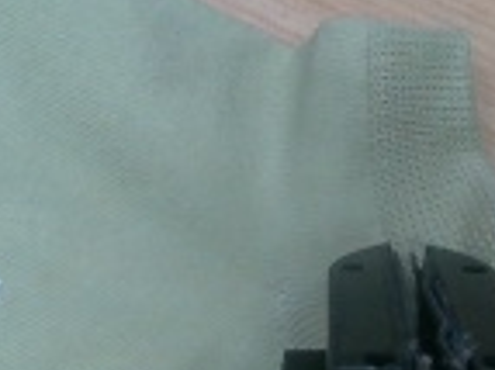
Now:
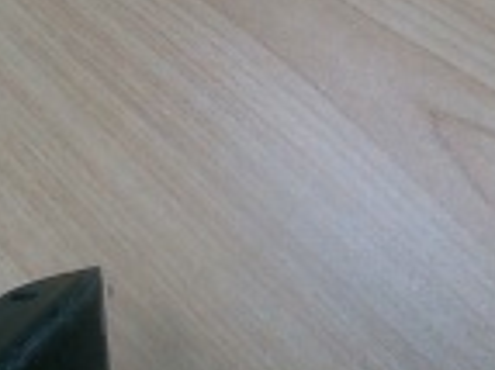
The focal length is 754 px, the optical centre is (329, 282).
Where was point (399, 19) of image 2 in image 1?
out of view
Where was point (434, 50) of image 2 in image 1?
out of view
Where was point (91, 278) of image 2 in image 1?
on the gripper
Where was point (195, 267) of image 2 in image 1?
out of view
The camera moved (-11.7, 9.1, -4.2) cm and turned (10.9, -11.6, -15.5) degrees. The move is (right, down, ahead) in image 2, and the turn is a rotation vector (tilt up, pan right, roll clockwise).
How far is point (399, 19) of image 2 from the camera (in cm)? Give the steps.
In image 1: out of view, so can't triangulate
Depth ≈ 15.2 cm
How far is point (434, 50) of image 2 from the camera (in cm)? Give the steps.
In image 1: out of view, so can't triangulate
Depth ≈ 14.7 cm
